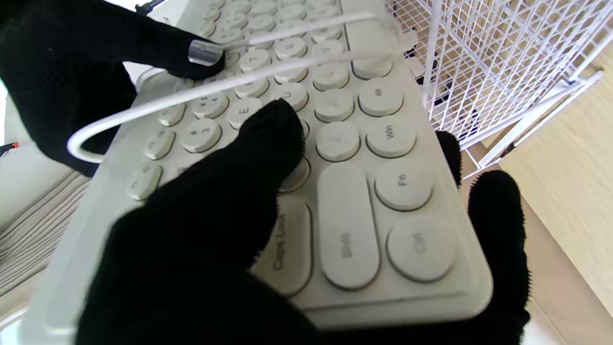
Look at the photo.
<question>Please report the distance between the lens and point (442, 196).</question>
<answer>8.4 centimetres</answer>
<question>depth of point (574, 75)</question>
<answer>21.2 centimetres</answer>
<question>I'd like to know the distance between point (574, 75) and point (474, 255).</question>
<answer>24.5 centimetres</answer>
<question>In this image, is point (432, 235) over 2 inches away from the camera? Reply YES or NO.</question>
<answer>YES</answer>
